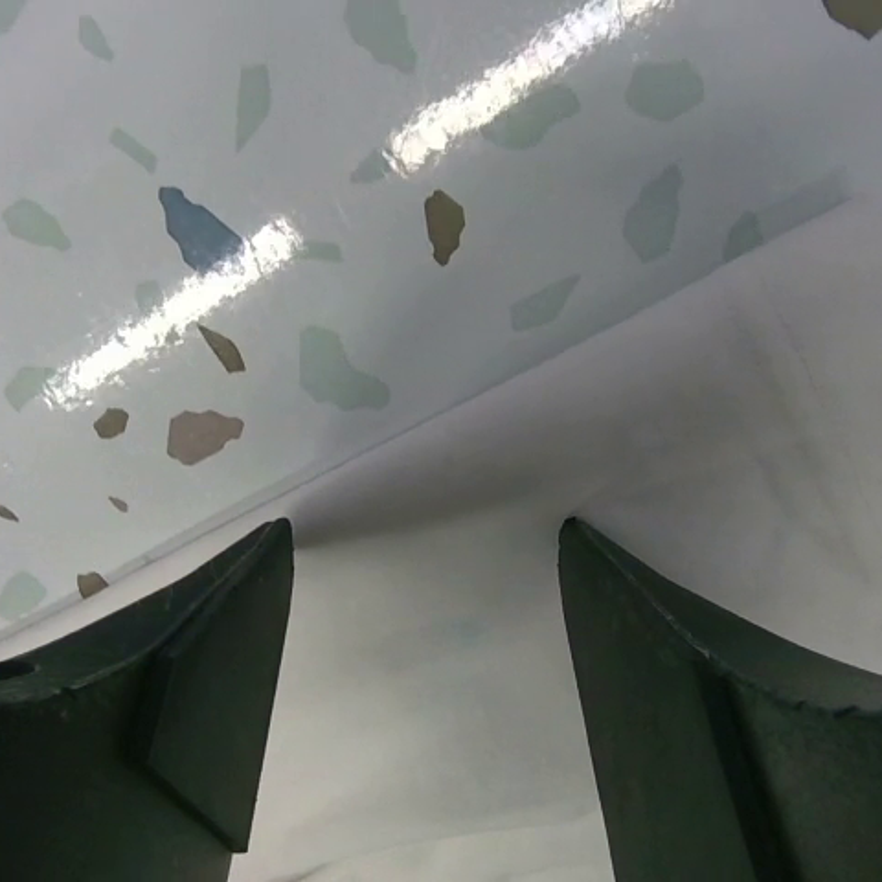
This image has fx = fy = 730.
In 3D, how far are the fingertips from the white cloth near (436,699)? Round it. About 2 in from the white cloth near (436,699).
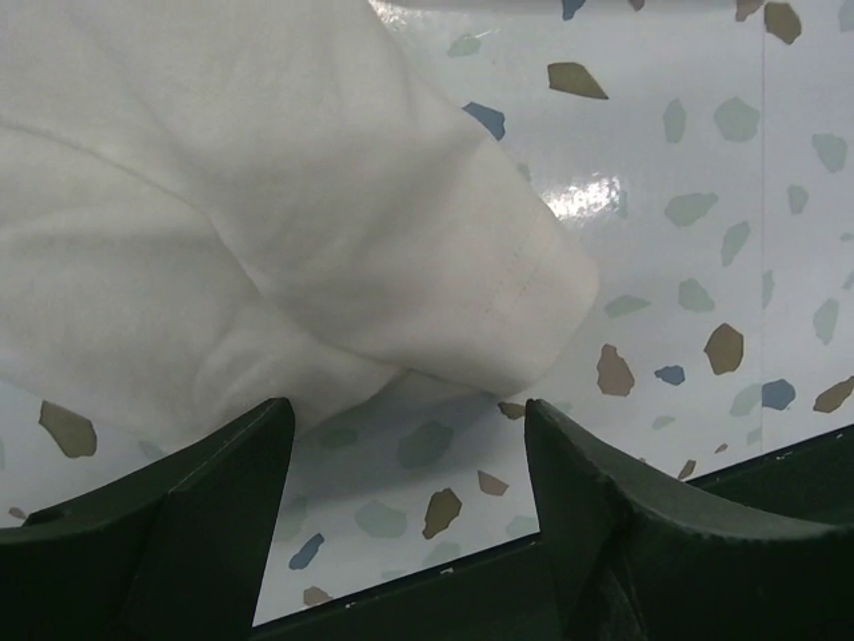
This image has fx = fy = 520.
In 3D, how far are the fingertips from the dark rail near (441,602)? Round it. About 3 in from the dark rail near (441,602).
